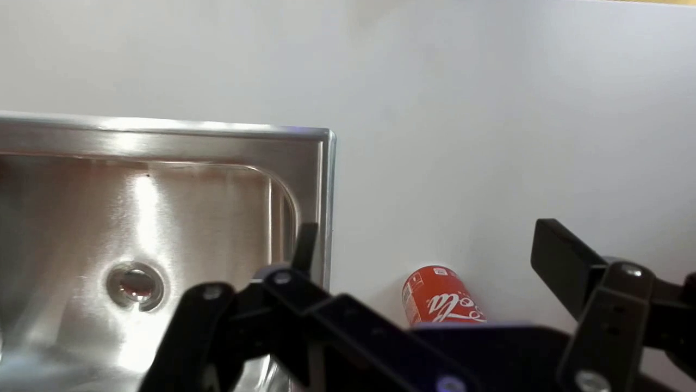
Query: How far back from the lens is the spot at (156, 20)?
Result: 31.2 cm
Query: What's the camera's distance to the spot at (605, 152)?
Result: 33.9 cm
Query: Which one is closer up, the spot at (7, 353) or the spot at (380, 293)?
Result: the spot at (380, 293)
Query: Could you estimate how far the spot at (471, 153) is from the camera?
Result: 33.8 cm
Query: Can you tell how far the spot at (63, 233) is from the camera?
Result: 46.8 cm
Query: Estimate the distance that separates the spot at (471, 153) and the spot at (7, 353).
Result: 59.0 cm
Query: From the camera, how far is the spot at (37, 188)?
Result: 45.1 cm
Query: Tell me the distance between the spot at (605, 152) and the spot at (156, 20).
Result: 38.2 cm
